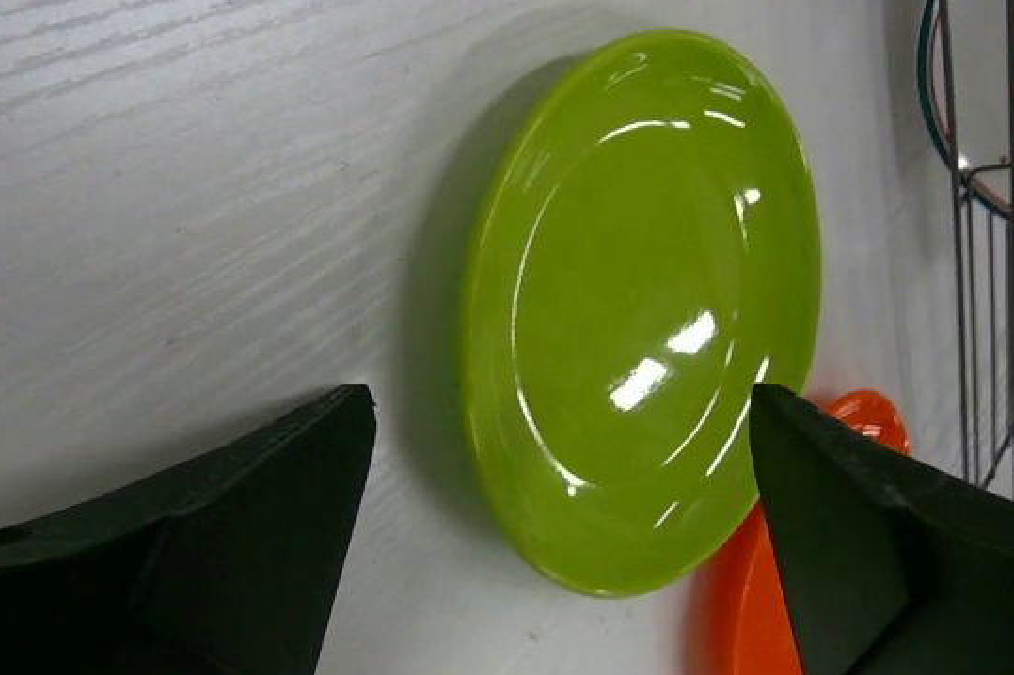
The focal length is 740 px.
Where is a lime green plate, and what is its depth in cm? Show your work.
Position in the image: (642, 284)
Edge pixels: (640, 34), (640, 591)
Apparent span = 591 - 34 = 557 px
Real span ~ 14.5 cm
Depth = focal length * real span / apparent span = 740 * 14.5 / 557 = 19.3 cm
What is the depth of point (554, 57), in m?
0.173
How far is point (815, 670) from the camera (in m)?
0.107
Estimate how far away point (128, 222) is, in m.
0.115
